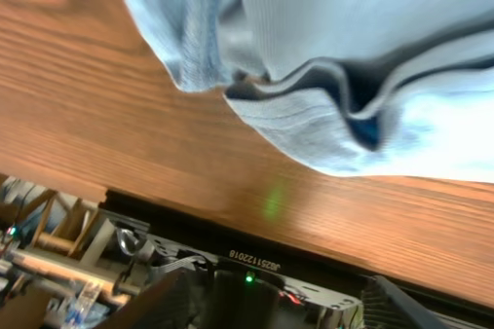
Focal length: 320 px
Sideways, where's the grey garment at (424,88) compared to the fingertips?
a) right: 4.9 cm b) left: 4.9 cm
a)
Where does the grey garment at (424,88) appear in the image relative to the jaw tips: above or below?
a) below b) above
b)
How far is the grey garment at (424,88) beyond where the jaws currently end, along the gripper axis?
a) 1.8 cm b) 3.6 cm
b)
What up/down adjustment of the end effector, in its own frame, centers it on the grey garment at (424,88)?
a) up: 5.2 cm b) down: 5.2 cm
a)
